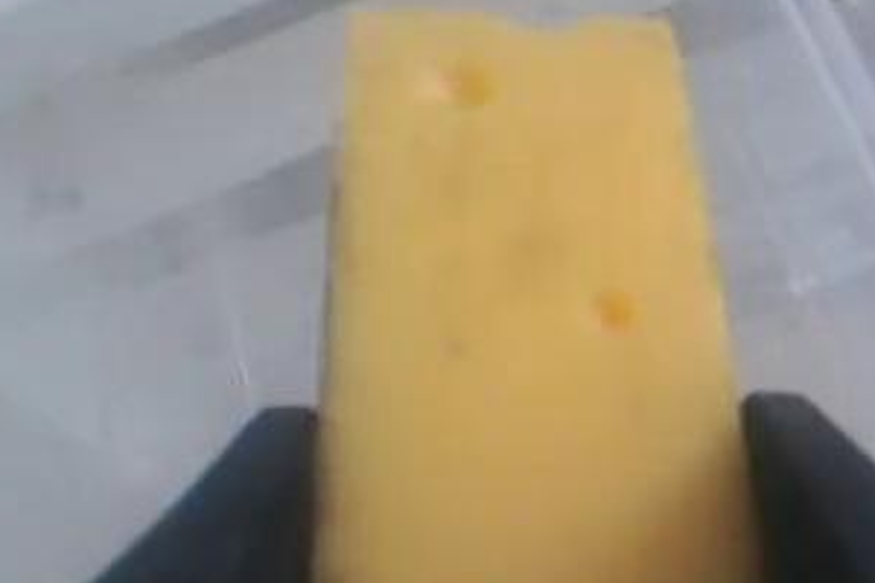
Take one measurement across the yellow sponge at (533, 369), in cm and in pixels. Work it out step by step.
Real size ~ 3.3 cm
Edges: (324, 368), (732, 371)
Size in the image = sqrt((732 - 324)**2 + (371 - 368)**2) = 408 px
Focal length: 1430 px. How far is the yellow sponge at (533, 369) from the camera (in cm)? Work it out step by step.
Distance = focal length * real size / size in the image = 1430 * 3.3 / 408 = 11.6 cm
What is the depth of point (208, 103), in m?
0.259
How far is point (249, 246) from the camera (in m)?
0.301
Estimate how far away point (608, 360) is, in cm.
11.6
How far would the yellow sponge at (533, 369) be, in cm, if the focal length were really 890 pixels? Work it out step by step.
Distance = focal length * real size / size in the image = 890 * 3.3 / 408 = 7.2 cm
